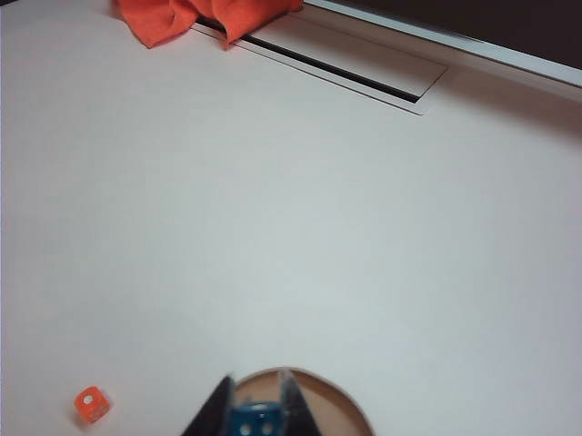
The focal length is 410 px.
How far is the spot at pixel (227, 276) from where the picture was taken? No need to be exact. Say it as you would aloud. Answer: Two hundred sixty millimetres.
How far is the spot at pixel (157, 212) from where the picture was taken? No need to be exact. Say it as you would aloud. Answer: Two hundred ninety-six millimetres.
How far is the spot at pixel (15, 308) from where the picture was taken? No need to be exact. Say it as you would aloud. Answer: Two hundred forty-one millimetres.
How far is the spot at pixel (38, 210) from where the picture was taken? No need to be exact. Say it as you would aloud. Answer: Two hundred ninety-three millimetres.
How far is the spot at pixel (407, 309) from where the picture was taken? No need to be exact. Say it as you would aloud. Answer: Two hundred forty-nine millimetres.
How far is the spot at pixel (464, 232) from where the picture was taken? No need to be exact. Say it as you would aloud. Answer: Two hundred ninety-two millimetres.
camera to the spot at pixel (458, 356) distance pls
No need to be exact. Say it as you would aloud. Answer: Two hundred thirty millimetres.
